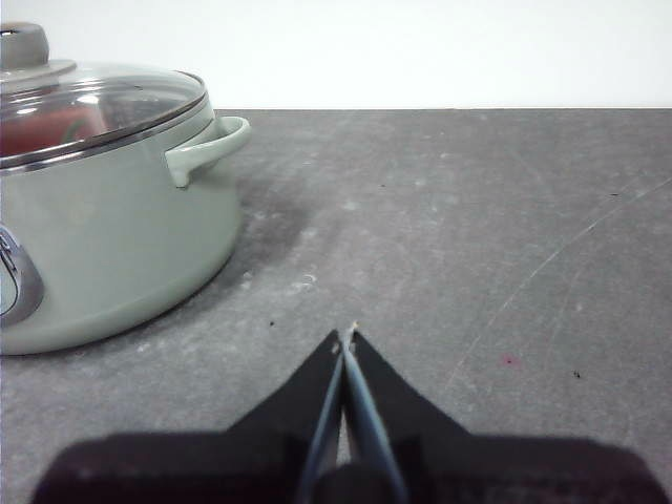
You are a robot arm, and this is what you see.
(1) Of the two, point (647, 125) and point (618, 358), which is closest to the camera?
Solution: point (618, 358)
(2) Of the two, point (352, 478) and point (319, 295), which is closest to the camera?
Solution: point (352, 478)
(3) Work out how far point (424, 107) is from the camera's viewpoint. (in mm) Leave out the unit.
Solution: 756
(4) What distance separates point (198, 51) from the camera? (in mm) Leave out the unit.
Solution: 790
(5) How far away does point (495, 47) sit from the point where this was shot? (in mm) Leave out the unit.
Solution: 687
(6) How far would I have to move to get from point (198, 51) to point (352, 478) in a straight line? (in mm) Leave out the unit.
Solution: 831
(7) how far away is point (495, 47) from point (424, 107)
(in mm) Leave out the unit.
Solution: 130
(8) Kindly provide the distance between point (319, 295) and point (618, 358). (in mm) Leave out the unit.
Solution: 199
